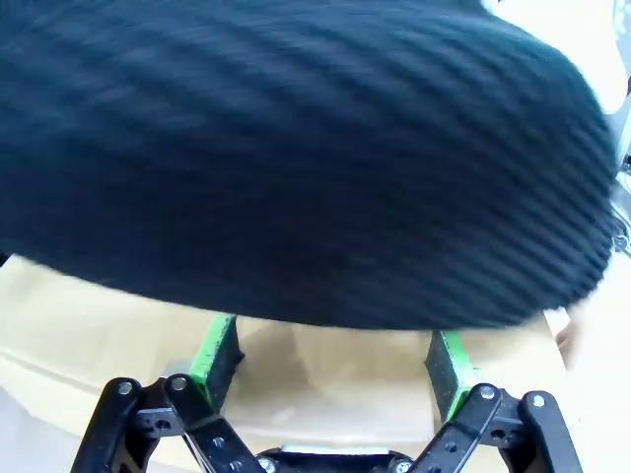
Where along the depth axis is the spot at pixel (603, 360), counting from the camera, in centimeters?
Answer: 25.5 centimeters.
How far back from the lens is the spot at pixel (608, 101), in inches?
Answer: 16.0 inches.
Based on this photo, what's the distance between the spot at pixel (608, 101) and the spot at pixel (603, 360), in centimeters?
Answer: 42.5 centimeters.
